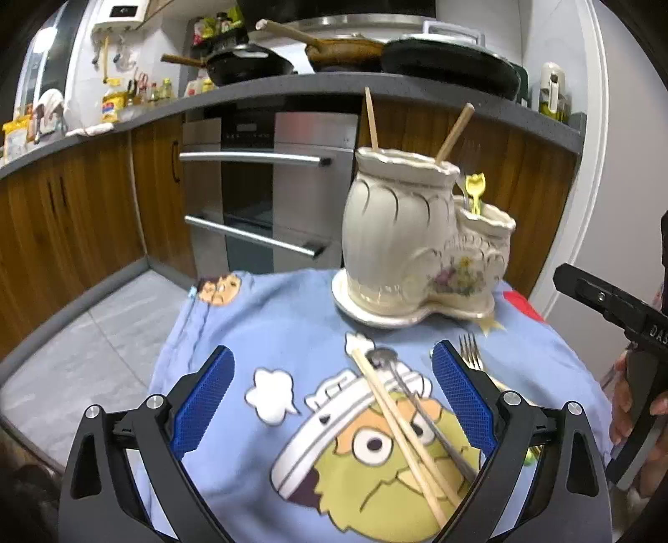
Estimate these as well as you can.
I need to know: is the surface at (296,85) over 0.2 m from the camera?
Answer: yes
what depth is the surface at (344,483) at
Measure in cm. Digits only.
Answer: 11.6
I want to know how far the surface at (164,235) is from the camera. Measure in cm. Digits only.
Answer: 91.1
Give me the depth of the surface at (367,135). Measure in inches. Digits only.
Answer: 17.6
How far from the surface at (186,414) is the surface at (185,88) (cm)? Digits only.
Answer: 176.6
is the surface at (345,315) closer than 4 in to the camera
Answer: no
